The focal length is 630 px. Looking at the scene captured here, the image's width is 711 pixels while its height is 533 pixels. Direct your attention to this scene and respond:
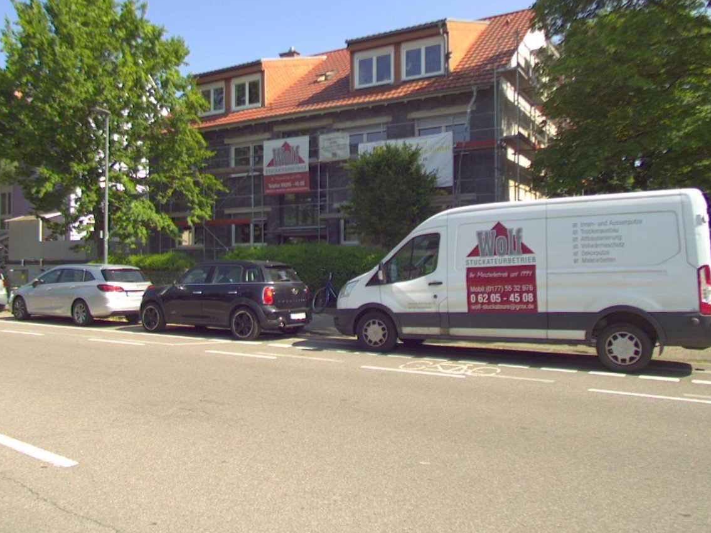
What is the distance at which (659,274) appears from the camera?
8.91 metres

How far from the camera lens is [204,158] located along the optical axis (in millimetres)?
22731

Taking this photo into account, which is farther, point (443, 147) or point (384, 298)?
point (443, 147)

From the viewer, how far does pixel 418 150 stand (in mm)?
20930

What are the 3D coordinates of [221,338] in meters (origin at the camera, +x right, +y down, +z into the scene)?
(-2.74, 1.43, 12.64)

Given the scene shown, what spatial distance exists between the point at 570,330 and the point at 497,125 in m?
12.6

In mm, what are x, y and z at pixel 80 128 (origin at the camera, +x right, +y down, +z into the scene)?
(-10301, -5045, 22384)

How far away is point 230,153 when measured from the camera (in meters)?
25.9

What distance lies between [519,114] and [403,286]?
14936 mm

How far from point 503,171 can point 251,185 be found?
10288 mm

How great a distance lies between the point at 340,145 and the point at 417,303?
1297 cm

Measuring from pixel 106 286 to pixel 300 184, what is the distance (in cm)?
1037

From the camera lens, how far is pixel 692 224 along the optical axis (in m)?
8.79

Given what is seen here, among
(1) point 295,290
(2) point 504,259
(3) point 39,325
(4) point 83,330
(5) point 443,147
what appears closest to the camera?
(2) point 504,259

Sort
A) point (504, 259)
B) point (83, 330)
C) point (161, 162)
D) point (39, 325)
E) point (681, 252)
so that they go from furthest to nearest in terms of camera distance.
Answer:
point (161, 162), point (39, 325), point (83, 330), point (504, 259), point (681, 252)

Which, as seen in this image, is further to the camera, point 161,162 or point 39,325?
point 161,162

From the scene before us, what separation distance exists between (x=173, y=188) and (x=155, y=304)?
10120mm

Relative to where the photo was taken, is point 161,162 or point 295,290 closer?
point 295,290

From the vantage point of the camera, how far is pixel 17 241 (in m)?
30.6

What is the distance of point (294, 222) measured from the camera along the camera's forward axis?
24.3 meters

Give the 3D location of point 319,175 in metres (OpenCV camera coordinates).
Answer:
(-1.50, -3.61, 25.36)

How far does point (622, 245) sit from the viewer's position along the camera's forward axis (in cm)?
908

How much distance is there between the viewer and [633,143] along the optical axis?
13.9 meters
